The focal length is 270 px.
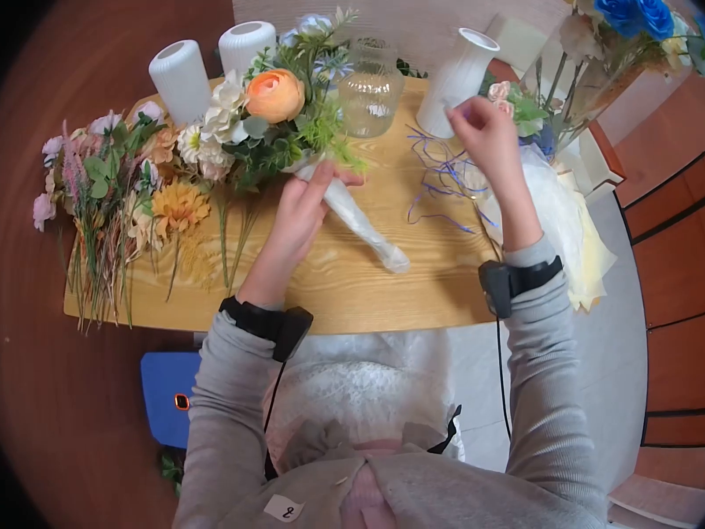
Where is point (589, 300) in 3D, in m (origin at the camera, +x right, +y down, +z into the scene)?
(0.507, 0.077, 0.412)

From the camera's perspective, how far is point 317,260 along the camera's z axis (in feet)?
1.266

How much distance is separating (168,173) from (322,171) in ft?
1.030

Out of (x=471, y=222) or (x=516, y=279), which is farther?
(x=471, y=222)

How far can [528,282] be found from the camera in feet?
0.845

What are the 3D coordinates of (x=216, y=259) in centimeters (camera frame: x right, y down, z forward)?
(-20.8, -0.7, 37.5)

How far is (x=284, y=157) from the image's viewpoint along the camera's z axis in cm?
22.2

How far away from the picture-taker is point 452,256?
0.412 metres

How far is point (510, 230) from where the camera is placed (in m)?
0.264

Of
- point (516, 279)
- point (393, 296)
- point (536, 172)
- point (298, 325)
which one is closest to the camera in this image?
point (516, 279)

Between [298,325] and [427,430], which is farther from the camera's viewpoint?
[427,430]

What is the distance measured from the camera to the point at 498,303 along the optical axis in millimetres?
284

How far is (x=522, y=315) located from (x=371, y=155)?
1.184ft

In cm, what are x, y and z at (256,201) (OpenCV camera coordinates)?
(-15.0, -9.7, 39.5)

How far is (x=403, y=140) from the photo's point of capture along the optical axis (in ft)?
1.578

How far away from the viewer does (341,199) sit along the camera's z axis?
11.84 inches

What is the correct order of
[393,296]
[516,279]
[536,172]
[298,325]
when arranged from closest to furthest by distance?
[516,279] < [298,325] < [393,296] < [536,172]

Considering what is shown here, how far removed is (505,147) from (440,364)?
0.433 metres

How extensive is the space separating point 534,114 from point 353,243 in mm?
400

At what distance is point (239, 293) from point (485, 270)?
288mm

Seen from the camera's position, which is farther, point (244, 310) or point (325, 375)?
point (325, 375)

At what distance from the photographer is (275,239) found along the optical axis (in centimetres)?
28.9

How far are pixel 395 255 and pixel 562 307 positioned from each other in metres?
0.225
